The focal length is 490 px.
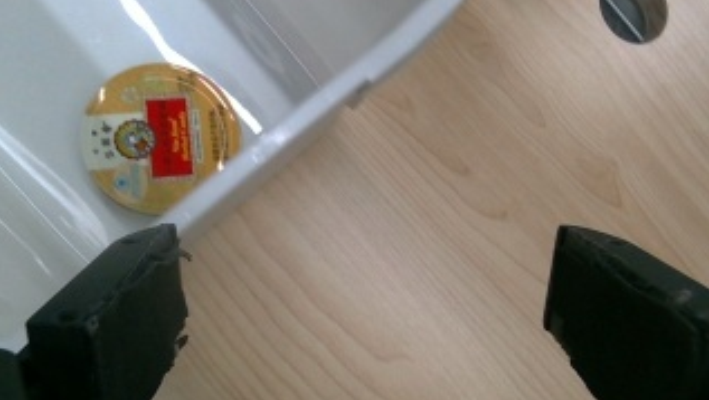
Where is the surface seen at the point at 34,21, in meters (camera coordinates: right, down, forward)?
(-0.156, -0.087, 0.231)

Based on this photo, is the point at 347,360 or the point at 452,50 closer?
the point at 347,360

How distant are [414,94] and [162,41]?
137mm

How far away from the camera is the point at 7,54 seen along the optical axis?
226mm

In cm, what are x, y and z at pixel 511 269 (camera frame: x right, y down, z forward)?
(8.7, 3.9, 27.6)

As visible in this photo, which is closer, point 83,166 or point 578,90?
point 83,166

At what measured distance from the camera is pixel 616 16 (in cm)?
31.9

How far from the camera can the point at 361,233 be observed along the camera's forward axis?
10.15 inches

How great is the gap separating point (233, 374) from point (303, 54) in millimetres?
169

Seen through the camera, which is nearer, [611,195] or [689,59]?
[611,195]

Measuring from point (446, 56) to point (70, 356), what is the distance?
26.3 centimetres

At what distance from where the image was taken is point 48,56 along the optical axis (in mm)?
230

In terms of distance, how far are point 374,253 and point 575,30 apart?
0.619 ft

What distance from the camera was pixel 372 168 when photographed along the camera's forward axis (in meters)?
0.264

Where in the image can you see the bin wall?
(345, 92)

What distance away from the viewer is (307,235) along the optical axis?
0.251 m

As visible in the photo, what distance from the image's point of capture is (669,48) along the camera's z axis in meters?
0.326

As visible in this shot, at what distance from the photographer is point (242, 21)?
0.844ft
